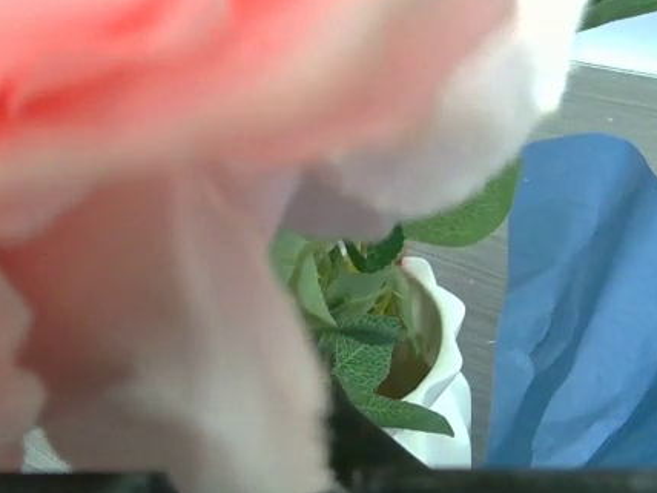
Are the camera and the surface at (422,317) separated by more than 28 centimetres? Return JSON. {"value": false}
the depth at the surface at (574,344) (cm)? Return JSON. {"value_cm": 30.1}
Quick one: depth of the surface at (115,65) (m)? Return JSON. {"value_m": 0.050}
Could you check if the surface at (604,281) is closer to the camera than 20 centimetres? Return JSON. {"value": false}
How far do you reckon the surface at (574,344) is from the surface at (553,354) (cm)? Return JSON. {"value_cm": 2.8}
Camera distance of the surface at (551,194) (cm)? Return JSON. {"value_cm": 30.3}
